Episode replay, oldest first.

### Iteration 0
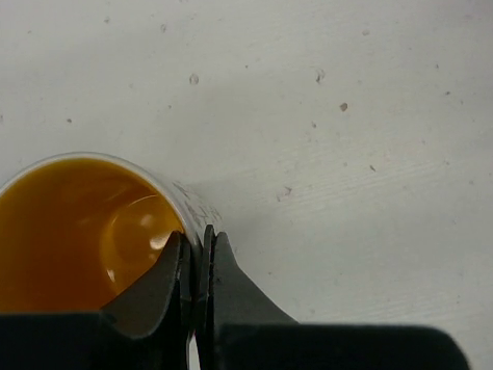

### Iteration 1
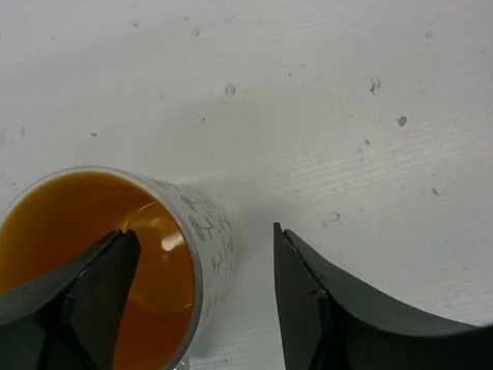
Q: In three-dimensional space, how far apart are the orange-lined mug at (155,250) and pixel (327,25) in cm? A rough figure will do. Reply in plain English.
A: A straight line from the orange-lined mug at (155,250) to pixel (327,25) would be 18 cm long.
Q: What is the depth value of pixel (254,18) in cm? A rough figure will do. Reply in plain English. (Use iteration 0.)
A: The camera sees pixel (254,18) at a depth of 30 cm.
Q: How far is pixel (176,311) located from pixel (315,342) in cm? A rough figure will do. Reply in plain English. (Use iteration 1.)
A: A string stretched from pixel (176,311) to pixel (315,342) would measure 18 cm.
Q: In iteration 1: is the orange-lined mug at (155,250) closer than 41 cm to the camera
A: Yep.
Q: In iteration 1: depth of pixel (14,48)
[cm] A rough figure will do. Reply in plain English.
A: Looking through the camera, pixel (14,48) is about 29 cm away.
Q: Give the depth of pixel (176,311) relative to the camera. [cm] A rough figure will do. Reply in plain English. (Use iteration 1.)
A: The distance between the camera and pixel (176,311) comes out to 25 cm.
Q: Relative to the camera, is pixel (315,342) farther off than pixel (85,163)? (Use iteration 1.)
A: Nope.
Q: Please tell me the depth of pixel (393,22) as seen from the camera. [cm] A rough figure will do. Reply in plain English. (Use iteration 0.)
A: Pixel (393,22) is at a depth of 29 cm.
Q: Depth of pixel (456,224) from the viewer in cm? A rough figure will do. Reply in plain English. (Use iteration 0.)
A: Pixel (456,224) lies at roughly 28 cm from the camera.
